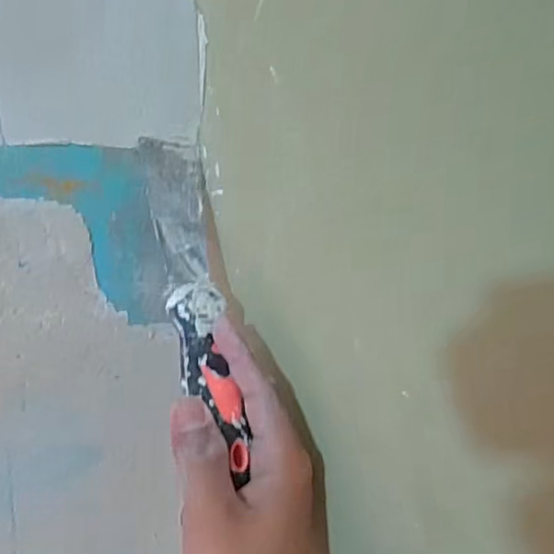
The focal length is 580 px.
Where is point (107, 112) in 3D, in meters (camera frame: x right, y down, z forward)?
(-0.091, -0.088, 0.309)

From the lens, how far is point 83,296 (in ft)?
1.034

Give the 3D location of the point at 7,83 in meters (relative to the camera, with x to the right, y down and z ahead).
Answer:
(-0.127, -0.092, 0.274)

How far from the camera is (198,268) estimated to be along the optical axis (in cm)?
32.1

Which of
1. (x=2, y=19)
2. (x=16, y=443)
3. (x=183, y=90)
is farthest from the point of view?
(x=183, y=90)

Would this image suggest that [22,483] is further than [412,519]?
Yes

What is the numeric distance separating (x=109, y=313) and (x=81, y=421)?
0.063m

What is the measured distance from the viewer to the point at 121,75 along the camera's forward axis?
311 millimetres

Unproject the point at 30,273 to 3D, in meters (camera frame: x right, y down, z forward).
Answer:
(-0.125, -0.002, 0.294)

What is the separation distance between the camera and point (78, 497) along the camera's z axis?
1.098ft

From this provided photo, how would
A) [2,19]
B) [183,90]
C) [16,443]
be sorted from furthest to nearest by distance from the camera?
[183,90] > [16,443] > [2,19]

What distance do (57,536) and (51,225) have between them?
0.176m

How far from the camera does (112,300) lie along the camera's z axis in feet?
1.076

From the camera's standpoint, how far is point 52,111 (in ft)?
0.952

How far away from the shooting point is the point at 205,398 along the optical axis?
0.284m

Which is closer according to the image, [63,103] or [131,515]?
[63,103]

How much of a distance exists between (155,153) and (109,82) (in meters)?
0.044

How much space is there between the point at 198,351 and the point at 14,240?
0.347 feet

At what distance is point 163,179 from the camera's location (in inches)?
12.75

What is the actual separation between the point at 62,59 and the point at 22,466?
212 millimetres

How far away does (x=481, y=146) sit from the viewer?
407 millimetres

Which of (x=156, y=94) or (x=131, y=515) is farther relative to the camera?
(x=131, y=515)

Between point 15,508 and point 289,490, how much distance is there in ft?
0.497
